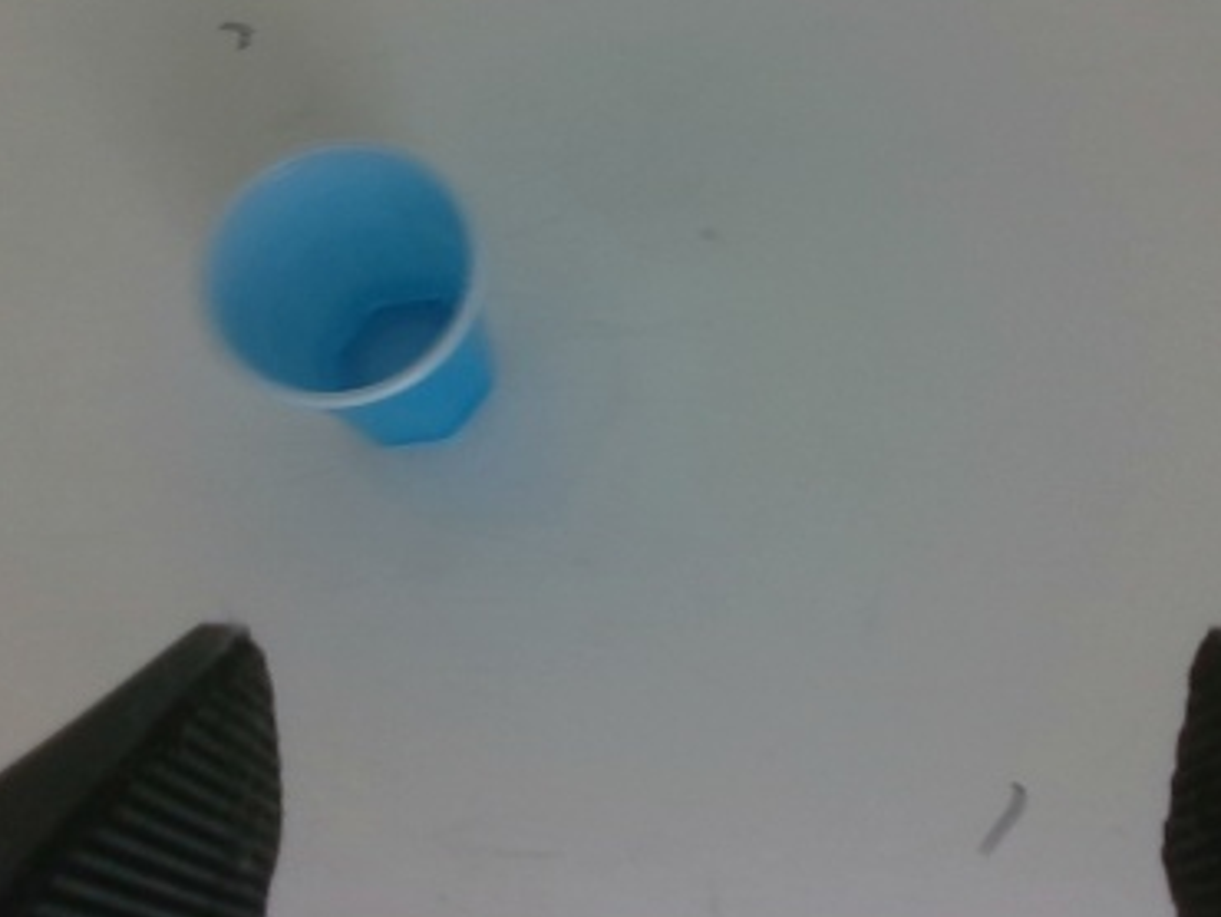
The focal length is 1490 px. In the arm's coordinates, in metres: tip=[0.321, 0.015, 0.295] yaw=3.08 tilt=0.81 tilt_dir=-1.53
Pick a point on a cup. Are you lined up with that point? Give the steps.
Cup: at (341, 255)
Where the gripper would land if lowered vertically: below the image
Offset right in the image ≈ -0.113 m
Offset up in the image ≈ 0.175 m
Image right, in the arm's axes = (cos(yaw), sin(yaw)) = (cos(3.08), sin(3.08)) = (-0.998, 0.062)
Image up, in the arm's axes = (-sin(yaw), cos(yaw)) = (-0.062, -0.998)
Move = offset right · image right + offset up · image up = -0.113 · (-0.998, 0.062) + 0.175 · (-0.062, -0.998) = (0.102, -0.182) m
Goal = tip + move = (0.321, 0.015) + (0.102, -0.182) = (0.423, -0.167) m
Distance to move = √(0.102² + (-0.182)²) = 0.209 m
Lined up (within 0.02 m)? 0.209 ≥ 0.02, so no
